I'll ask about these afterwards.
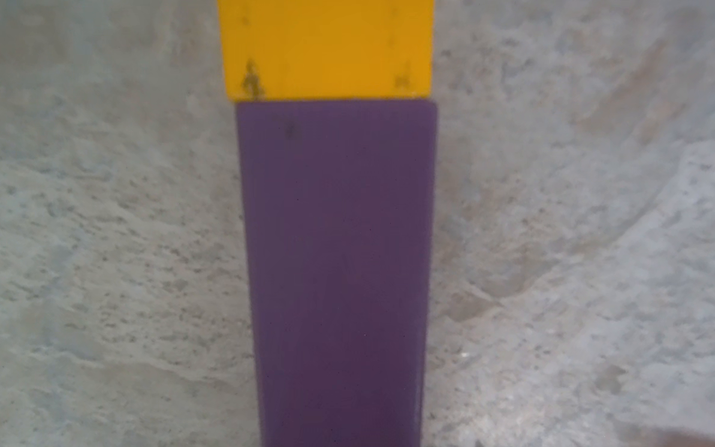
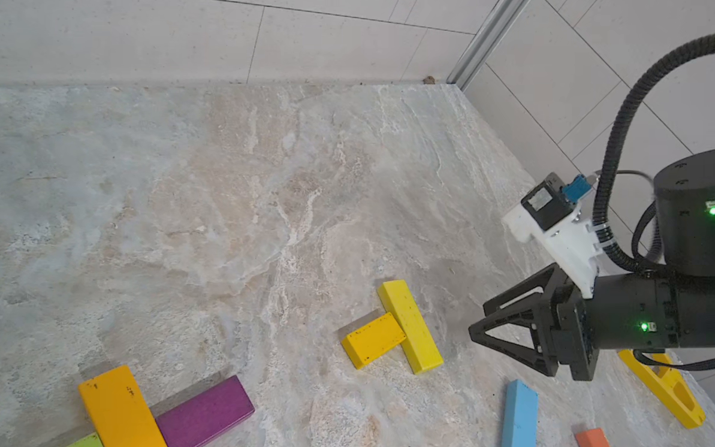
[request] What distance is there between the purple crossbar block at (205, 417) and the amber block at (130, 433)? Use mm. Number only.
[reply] 43
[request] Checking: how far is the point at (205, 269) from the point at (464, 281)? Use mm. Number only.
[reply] 288
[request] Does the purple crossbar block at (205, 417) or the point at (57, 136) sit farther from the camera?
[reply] point at (57, 136)
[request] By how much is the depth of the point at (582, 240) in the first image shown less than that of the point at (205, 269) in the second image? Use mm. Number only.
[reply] 246
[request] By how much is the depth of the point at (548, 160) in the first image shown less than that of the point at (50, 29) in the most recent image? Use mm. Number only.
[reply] 289
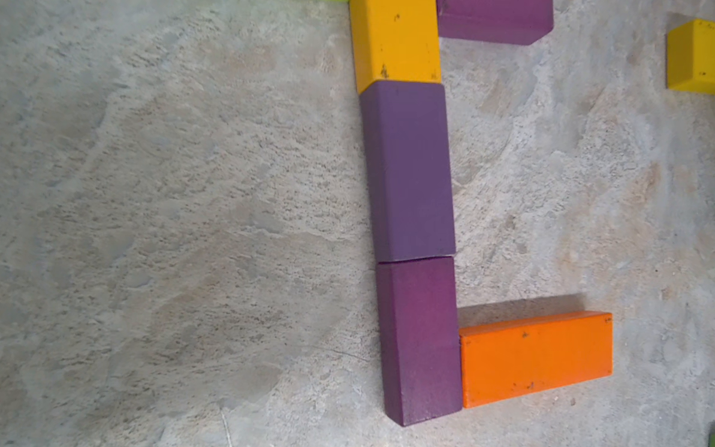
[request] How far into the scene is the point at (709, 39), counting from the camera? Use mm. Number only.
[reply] 227
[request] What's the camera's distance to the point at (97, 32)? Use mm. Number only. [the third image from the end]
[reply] 70
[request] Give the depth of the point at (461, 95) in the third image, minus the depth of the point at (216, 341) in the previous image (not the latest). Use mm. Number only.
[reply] -112
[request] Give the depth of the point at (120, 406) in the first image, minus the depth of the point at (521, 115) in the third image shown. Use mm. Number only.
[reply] -111
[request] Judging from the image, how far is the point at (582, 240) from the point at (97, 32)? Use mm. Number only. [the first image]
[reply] 91
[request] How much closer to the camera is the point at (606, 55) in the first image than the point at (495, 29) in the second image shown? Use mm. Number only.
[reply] 673
